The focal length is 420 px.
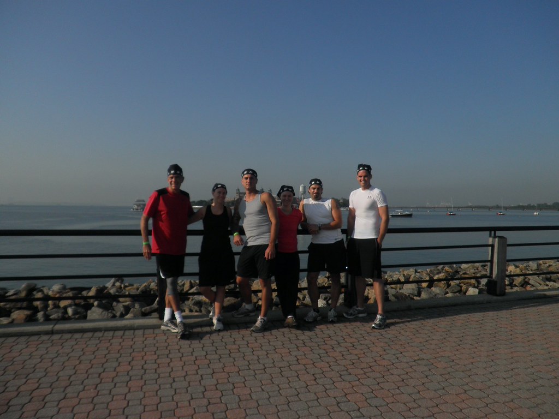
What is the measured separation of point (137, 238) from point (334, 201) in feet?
115

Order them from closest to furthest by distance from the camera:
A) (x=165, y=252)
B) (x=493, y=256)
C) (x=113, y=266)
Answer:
(x=165, y=252)
(x=493, y=256)
(x=113, y=266)

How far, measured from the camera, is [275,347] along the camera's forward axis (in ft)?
14.8

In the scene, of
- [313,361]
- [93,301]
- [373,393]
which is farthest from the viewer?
[93,301]

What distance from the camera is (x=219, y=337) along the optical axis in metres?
4.80

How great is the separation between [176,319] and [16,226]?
53.7m

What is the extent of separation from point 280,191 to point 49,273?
19645mm

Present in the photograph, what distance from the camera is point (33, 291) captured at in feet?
38.3

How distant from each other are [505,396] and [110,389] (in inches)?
126

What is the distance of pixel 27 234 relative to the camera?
4938 millimetres

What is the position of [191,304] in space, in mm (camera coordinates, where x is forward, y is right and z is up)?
(9195, -1898, -2064)

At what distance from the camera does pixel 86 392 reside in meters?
3.41

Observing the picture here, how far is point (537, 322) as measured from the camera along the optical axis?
5500mm

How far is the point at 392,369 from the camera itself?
3949mm

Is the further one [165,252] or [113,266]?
[113,266]

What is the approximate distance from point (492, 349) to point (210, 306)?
5.83 metres

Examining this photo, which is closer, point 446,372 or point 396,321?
point 446,372

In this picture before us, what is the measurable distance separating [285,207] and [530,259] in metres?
6.86

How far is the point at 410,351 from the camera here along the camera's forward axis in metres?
4.44

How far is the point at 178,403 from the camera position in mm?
3242

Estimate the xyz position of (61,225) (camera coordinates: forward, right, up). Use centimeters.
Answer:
(5356, -2752, -203)

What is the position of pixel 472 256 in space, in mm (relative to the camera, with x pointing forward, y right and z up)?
(26906, 12233, -2993)

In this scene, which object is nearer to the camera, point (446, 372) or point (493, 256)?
point (446, 372)
